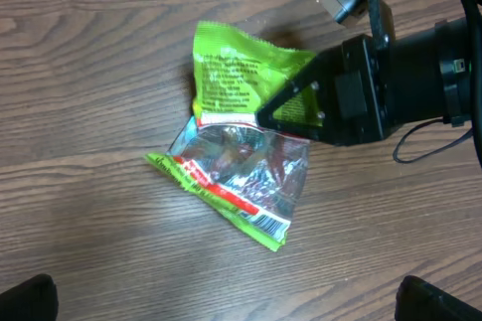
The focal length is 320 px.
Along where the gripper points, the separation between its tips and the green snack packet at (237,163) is eighteen centimetres.
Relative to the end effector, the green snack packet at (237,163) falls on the right.
